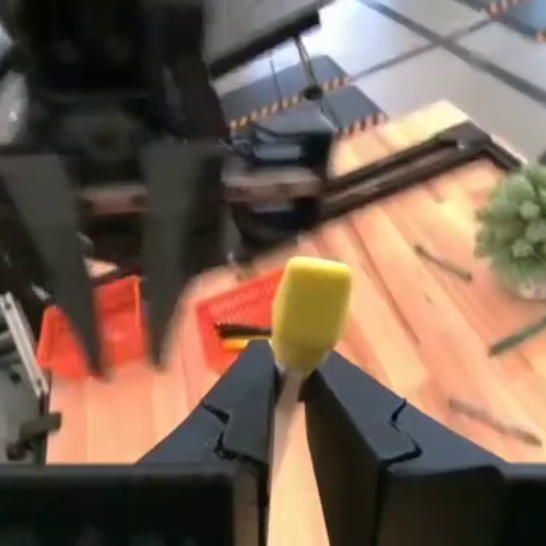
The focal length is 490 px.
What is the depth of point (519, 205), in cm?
49.6
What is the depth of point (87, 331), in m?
0.145
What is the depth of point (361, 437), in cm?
6.8
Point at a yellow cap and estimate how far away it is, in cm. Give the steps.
Pixel: (310, 308)
Edge pixels: (271, 308), (344, 323)
Apparent span = sqrt((344 - 271)^2 + (323 - 308)^2) = 75 px
Actual span ≈ 1.2 cm
Depth = focal length * actual span / apparent span = 490 * 1.2 / 75 = 7.8 cm
